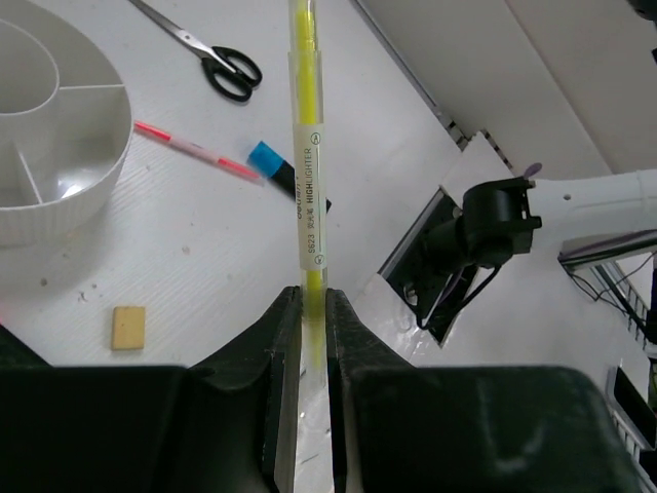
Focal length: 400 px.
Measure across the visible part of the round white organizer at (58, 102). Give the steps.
Actual span: about 13.9 cm
Opposite edges: (66, 23), (66, 231)
Span in pixels = 231 - 23 = 208 px
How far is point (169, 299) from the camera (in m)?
0.341
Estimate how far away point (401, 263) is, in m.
0.508
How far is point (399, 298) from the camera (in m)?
0.491
